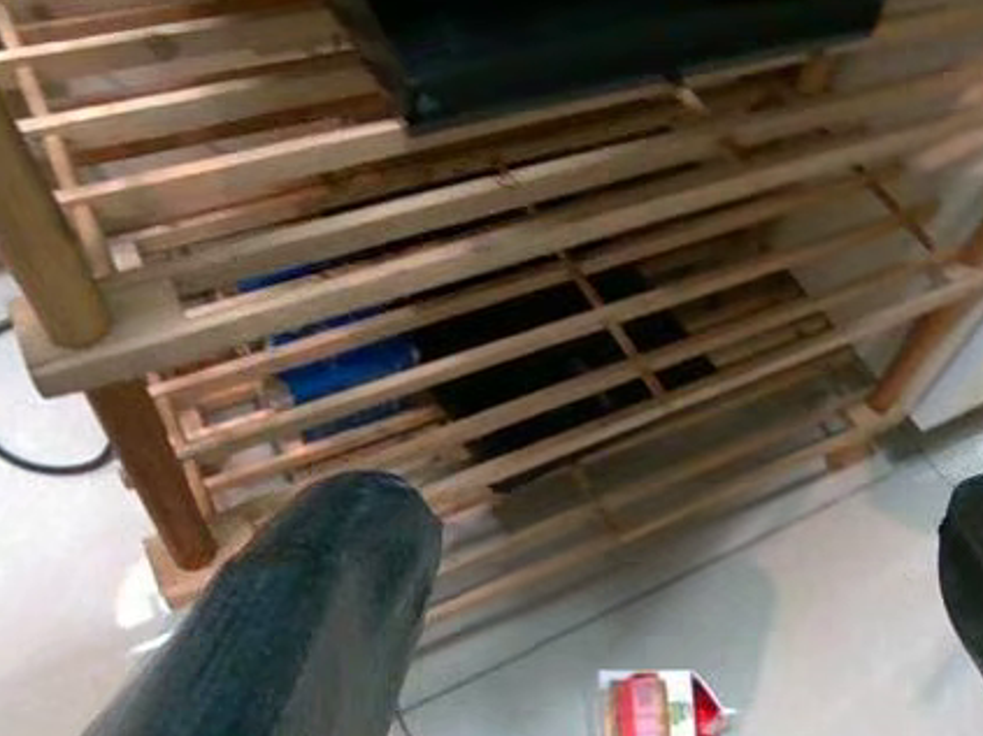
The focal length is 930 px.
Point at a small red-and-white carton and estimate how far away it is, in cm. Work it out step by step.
Position in the image: (656, 727)
Endpoints: (596, 725), (728, 725)
Size in the image = 728 − 596 = 132 px
Real size ≈ 10.5 cm
Distance from the camera = focal length × real size ÷ size in the image = 930 × 10.5 ÷ 132 = 74.0 cm
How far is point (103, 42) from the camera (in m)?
0.41
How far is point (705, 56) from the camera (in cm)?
44.1
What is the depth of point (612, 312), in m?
0.58
